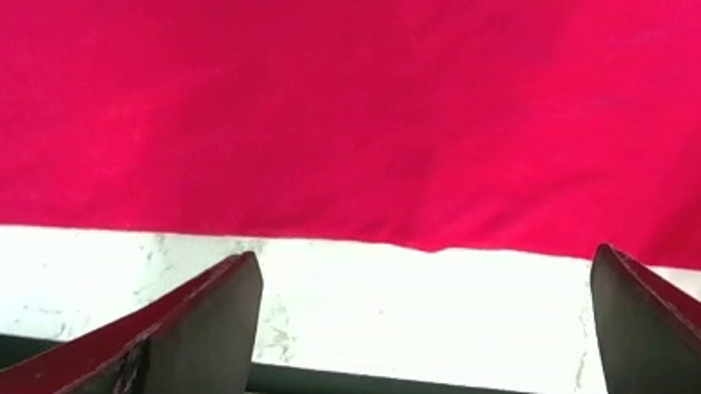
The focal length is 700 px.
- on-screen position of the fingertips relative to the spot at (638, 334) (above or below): above
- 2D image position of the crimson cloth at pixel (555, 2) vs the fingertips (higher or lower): higher
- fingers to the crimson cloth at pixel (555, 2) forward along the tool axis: 0.144 meters
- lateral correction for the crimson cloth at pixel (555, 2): right
